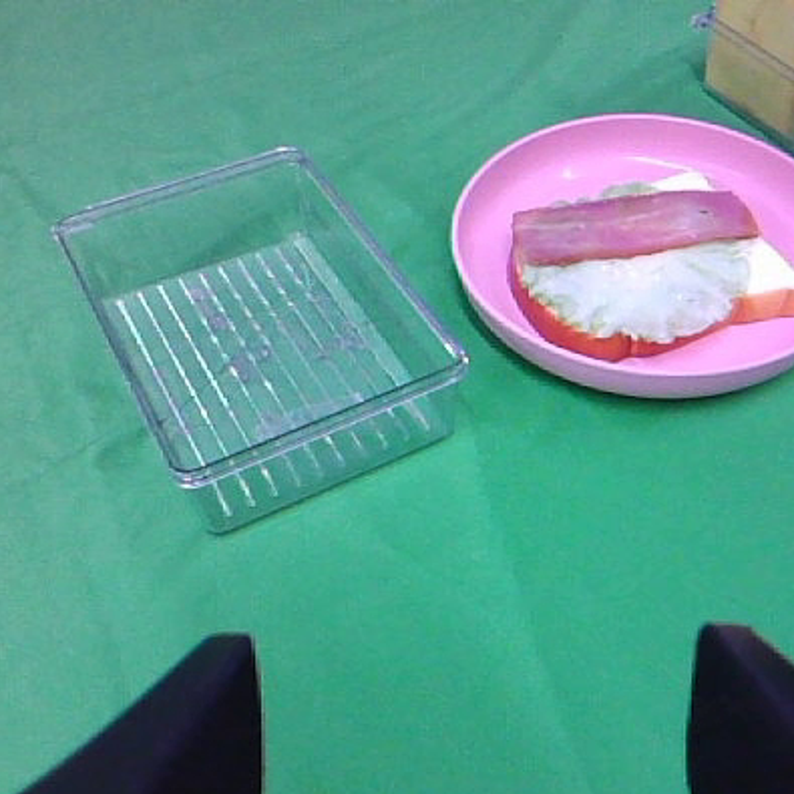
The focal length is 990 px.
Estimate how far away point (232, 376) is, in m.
0.488
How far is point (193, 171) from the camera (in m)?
0.600
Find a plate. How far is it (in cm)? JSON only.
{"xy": [565, 161], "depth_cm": 57.5}
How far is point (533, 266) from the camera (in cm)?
50.2
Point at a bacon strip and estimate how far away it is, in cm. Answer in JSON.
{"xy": [628, 226], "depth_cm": 51.7}
